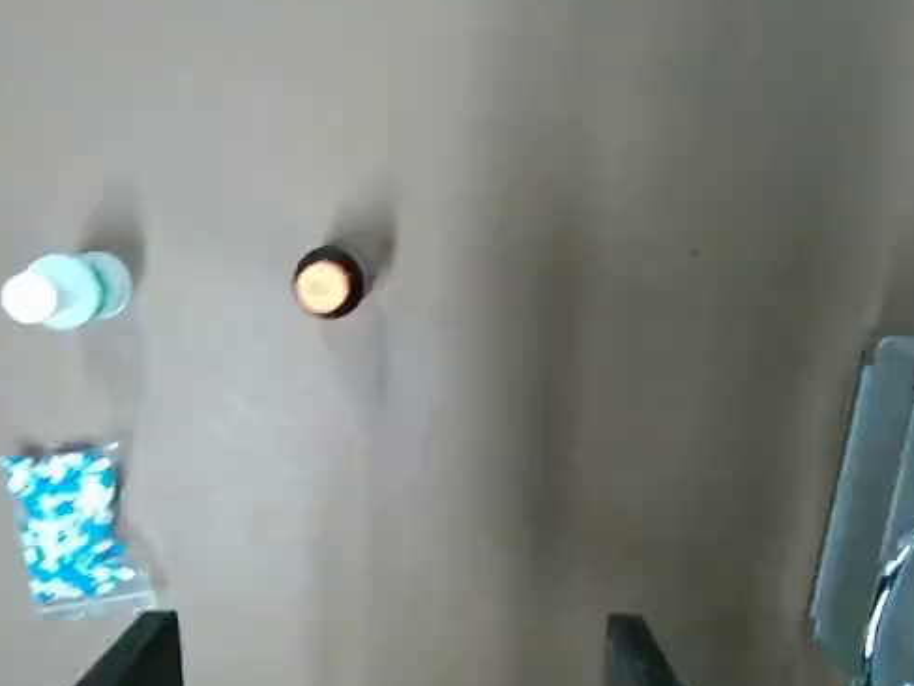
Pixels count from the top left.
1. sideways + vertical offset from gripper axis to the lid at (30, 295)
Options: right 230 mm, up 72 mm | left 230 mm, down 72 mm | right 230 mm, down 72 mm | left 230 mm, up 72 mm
left 230 mm, up 72 mm
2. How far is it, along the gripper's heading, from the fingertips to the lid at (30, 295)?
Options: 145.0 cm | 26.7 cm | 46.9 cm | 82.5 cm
26.7 cm
